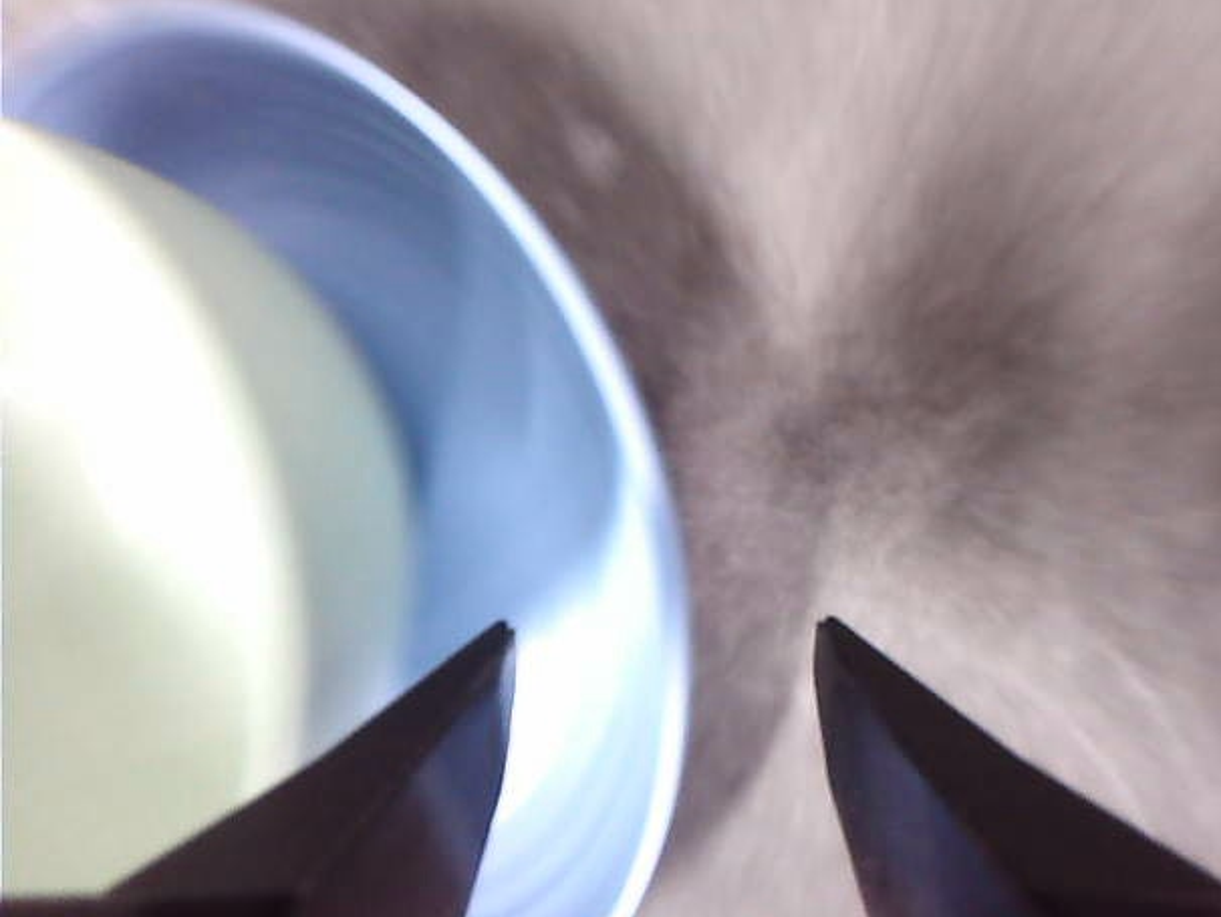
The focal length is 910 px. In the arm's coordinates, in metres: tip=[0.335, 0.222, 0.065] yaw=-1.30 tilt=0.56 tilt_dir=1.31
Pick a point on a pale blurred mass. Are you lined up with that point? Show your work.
Pale blurred mass: at (162, 557)
Going straight down, the gripper lands at: (755, 596)
Offset right in the picture ≈ -0.078 m
Offset up in the picture ≈ 0.007 m
Picture right, in the arm's axes = (cos(yaw), sin(yaw)) = (cos(-1.30), sin(-1.30)) = (0.267, -0.964)
Picture up, in the arm's axes = (-sin(yaw), cos(yaw)) = (0.964, 0.267)
Move = offset right × picture right + offset up × picture up = -0.078 × (0.267, -0.964) + 0.007 × (0.964, 0.267) = (-0.014, 0.077) m
Target = tip + move = (0.335, 0.222) + (-0.014, 0.077) = (0.321, 0.299) m
Distance to move = √((-0.014)² + 0.077²) = 0.078 m
Lined up (within 0.02 m)? 0.078 ≥ 0.02, so no
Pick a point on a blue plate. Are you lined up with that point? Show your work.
Blue plate: at (545, 456)
Going straight down, the gripper lands at: (755, 596)
Offset right in the picture ≈ -0.031 m
Offset up in the picture ≈ 0.022 m
Picture right, in the arm's axes = (cos(yaw), sin(yaw)) = (cos(-1.30), sin(-1.30)) = (0.267, -0.964)
Picture up, in the arm's axes = (-sin(yaw), cos(yaw)) = (0.964, 0.267)
Move = offset right × picture right + offset up × picture up = -0.031 × (0.267, -0.964) + 0.022 × (0.964, 0.267) = (0.013, 0.036) m
Target = tip + move = (0.335, 0.222) + (0.013, 0.036) = (0.348, 0.258) m
Distance to move = √(0.013² + 0.036²) = 0.038 m
Lined up (within 0.02 m)? 0.038 ≥ 0.02, so no
